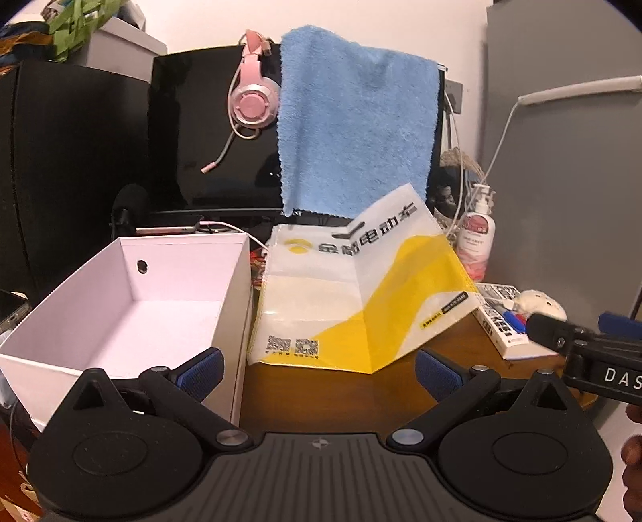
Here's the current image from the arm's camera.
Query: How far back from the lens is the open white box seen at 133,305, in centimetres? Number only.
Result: 41
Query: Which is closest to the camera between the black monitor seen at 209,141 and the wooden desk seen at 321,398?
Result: wooden desk
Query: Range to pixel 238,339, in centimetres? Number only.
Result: 29
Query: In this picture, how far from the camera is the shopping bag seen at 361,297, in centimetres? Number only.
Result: 43
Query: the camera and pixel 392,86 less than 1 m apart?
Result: Yep
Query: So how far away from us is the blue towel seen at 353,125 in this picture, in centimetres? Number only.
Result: 50
